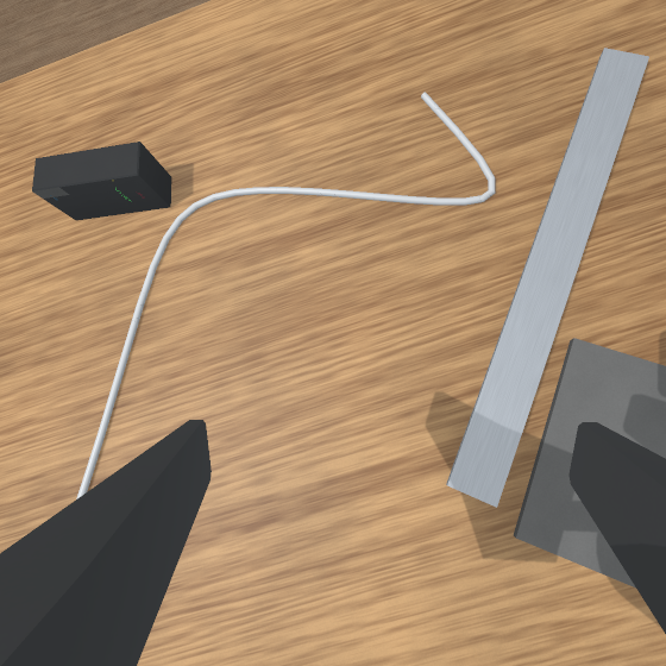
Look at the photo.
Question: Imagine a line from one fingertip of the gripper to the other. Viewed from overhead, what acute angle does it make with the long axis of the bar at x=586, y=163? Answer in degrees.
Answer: 67

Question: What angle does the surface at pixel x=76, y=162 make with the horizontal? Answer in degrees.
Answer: 0

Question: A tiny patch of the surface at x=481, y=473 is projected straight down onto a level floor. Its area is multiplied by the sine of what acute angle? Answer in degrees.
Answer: 90

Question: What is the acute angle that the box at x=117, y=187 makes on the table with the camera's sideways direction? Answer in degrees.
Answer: 3

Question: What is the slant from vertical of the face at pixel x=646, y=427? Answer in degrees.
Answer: 90

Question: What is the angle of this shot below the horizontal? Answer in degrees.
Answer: 74

